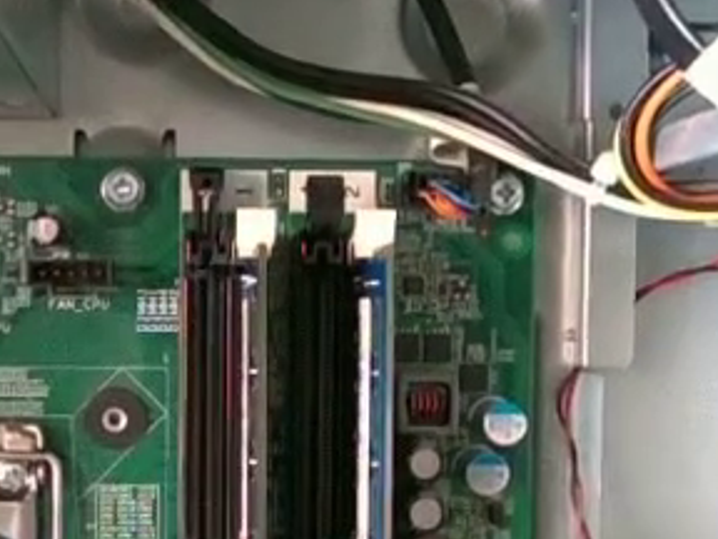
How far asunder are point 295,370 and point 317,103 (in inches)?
1.95

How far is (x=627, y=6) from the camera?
210 mm

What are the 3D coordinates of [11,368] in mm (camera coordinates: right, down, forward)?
(-65, 18, 179)

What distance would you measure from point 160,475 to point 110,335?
0.028 m

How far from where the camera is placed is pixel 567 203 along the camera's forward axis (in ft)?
0.680

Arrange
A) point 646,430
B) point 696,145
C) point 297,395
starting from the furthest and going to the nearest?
point 646,430 > point 297,395 > point 696,145

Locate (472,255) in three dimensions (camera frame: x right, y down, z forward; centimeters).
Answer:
(2.1, -0.2, 19.6)

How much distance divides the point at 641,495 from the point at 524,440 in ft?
0.125

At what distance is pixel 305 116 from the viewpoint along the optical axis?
0.653 ft

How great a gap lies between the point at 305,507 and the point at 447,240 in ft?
0.189

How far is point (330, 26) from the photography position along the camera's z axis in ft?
0.671

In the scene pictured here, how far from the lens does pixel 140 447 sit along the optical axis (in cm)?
18.3

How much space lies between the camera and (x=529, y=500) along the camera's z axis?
19.3 centimetres

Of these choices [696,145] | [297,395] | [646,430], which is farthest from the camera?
[646,430]

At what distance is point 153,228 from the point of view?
0.184 m

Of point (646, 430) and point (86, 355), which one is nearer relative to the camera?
point (86, 355)

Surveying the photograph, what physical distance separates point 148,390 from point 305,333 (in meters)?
0.032

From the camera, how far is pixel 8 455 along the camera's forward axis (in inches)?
6.87

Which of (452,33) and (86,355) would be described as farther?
(452,33)

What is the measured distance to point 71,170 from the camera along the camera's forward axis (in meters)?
0.183

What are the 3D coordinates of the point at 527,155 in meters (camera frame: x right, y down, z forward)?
(0.030, -0.020, 0.188)

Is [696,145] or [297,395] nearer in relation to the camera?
[696,145]

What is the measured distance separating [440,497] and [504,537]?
1.6 centimetres
